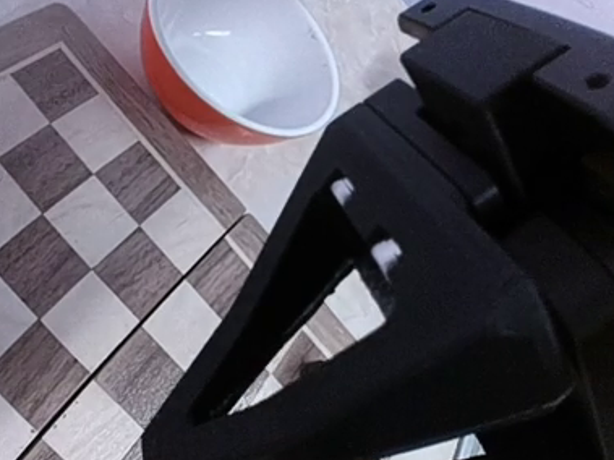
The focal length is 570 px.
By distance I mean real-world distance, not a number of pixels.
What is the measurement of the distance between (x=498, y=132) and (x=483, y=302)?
2.2 cm

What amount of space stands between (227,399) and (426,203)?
5.3 centimetres

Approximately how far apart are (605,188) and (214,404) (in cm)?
7.4

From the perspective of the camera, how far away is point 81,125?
9.24 inches

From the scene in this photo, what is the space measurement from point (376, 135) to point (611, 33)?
60.8cm

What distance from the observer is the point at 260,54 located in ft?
1.066

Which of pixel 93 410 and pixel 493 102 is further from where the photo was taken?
pixel 93 410

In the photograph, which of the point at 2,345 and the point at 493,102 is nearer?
the point at 493,102

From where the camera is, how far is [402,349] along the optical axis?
0.224 feet

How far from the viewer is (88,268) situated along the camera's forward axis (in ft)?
0.700

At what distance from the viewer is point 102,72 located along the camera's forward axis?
0.826 feet

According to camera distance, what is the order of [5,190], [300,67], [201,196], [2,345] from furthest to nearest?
[300,67] → [201,196] → [5,190] → [2,345]

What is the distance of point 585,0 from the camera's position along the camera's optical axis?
550 mm

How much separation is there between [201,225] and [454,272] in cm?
20.1

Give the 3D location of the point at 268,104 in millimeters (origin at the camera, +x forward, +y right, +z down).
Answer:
(322, -22, -72)

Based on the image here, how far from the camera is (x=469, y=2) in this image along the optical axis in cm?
8.8

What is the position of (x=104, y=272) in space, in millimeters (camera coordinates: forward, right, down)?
(217, -80, 16)

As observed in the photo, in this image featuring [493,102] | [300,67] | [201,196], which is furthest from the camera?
[300,67]

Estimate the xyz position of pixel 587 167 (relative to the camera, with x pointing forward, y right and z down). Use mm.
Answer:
(66, 35, -8)

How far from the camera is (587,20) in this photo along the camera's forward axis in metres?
0.563

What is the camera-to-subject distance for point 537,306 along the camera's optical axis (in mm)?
61

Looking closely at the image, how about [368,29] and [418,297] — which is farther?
[368,29]

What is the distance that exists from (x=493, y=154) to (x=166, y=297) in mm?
182
